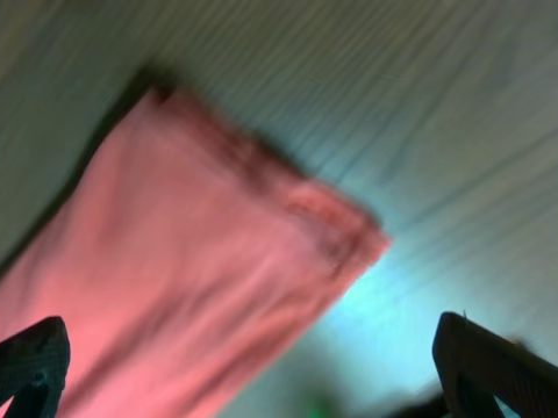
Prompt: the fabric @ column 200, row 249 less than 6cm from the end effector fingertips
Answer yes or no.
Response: no

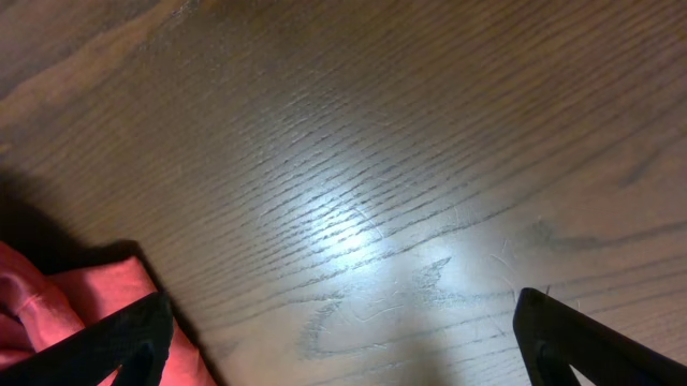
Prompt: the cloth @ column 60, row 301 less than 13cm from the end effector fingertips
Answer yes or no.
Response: no

